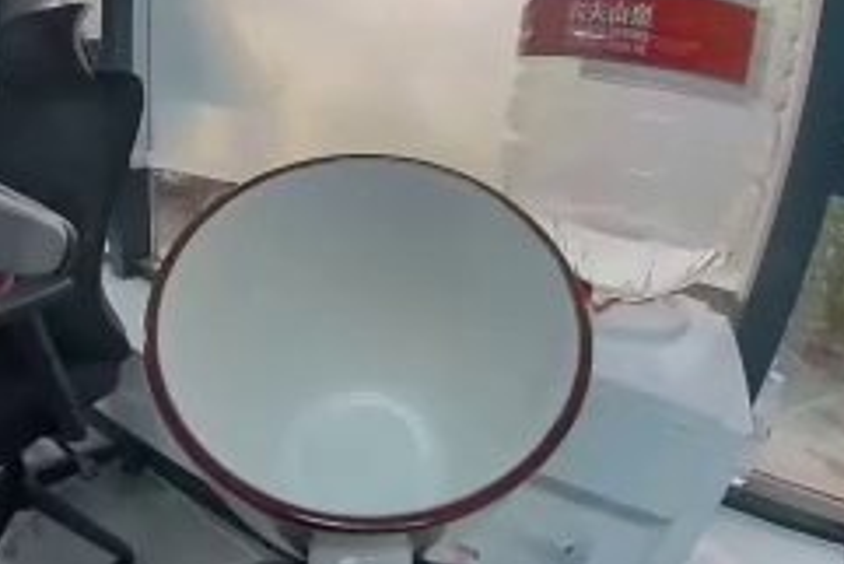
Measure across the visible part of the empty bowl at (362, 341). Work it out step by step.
Actual size ≈ 8.7 cm
Opposite edges: (145, 343), (586, 343)
Size in pixels = 586 − 145 = 441 px
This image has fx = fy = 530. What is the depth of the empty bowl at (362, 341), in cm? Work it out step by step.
Distance from the camera = focal length × actual size / size in pixels = 530 × 8.7 / 441 = 10.5 cm
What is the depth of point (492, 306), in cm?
10.9
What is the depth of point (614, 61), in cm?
35.0
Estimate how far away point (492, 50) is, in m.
0.961
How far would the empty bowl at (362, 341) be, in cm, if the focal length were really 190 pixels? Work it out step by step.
Distance from the camera = focal length × actual size / size in pixels = 190 × 8.7 / 441 = 3.7 cm
